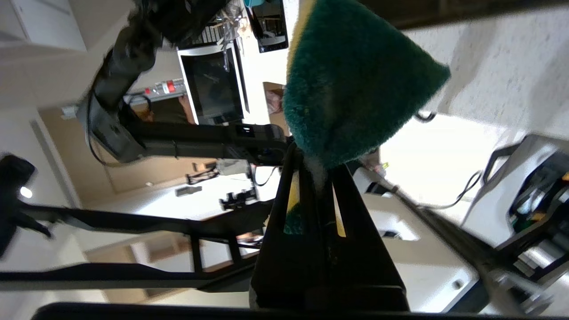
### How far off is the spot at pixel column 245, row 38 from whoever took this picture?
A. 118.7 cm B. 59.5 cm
A

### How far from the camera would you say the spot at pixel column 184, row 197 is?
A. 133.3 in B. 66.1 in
A

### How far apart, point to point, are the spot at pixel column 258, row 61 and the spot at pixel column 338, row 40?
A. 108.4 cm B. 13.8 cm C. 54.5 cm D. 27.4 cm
A

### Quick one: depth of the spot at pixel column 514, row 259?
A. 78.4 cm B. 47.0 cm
A

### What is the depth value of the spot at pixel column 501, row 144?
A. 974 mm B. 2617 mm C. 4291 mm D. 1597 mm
A

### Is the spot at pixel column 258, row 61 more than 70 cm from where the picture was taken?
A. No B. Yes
B

